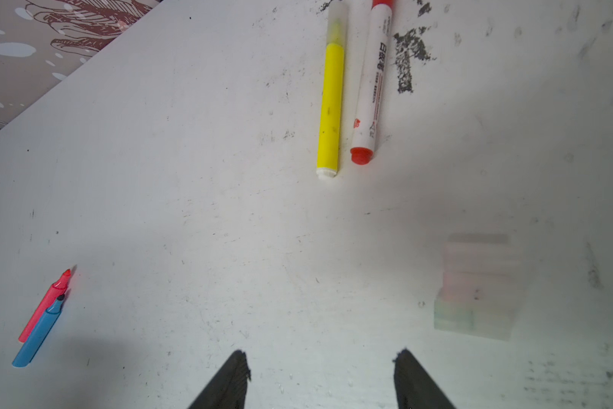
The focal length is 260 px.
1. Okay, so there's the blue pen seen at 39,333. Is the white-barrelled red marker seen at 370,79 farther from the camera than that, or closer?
closer
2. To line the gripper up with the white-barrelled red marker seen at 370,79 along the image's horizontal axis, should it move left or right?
right
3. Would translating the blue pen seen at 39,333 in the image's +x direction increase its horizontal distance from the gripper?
no
